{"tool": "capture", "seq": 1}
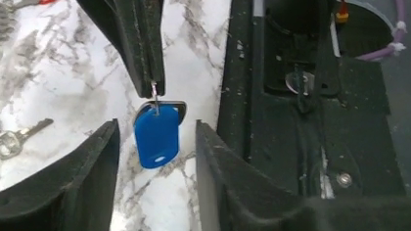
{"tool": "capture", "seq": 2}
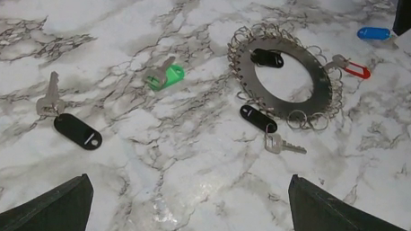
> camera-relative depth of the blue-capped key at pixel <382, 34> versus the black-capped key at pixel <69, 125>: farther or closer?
farther
